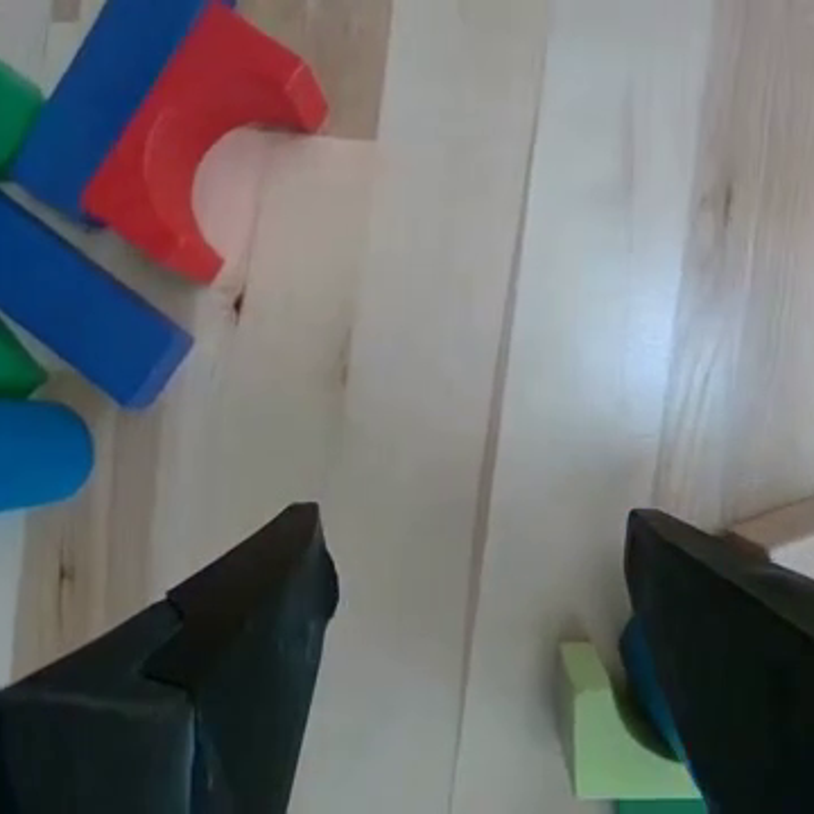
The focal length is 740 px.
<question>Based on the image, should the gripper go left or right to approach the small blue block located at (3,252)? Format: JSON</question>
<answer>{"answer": "left"}</answer>
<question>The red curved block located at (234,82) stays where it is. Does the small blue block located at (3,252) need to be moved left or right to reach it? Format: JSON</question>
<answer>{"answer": "right"}</answer>
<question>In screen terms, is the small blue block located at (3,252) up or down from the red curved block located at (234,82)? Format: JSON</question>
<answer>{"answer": "down"}</answer>
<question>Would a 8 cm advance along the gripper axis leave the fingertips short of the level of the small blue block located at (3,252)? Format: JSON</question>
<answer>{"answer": true}</answer>
